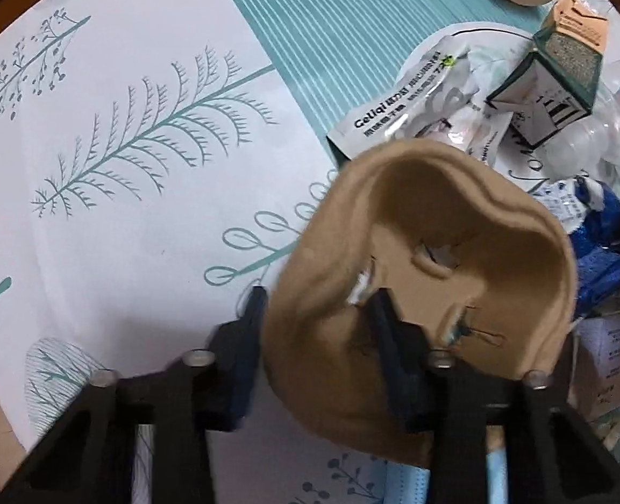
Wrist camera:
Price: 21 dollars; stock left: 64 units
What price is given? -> The price given is 21 dollars.
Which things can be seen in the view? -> Black gripper, brown moulded container, leaf-patterned cloth, packets, small boxes
How far is the brown moulded-pulp cup carrier at x=428, y=255 from me, looking through this camera? [metres] -> 0.129 metres
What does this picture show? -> A black gripper reaches over a brown moulded container on a white cloth with green leaf patterns, with assorted packets and small boxes to the right.
Work out how far the tablecloth at x=114, y=94 is from the camera's viewpoint. [metres] -> 0.136 metres
Using depth, how far is the tablecloth at x=114, y=94 from the brown moulded-pulp cup carrier at x=428, y=255? [metres] -> 0.171 metres
